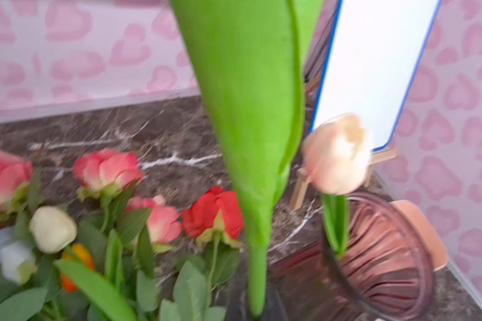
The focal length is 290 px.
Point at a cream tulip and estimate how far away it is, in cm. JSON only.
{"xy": [339, 144], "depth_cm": 14.8}
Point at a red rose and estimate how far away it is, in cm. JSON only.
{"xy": [219, 199], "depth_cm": 38.4}
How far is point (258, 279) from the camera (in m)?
0.080
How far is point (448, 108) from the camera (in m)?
0.585
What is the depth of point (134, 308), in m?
0.311
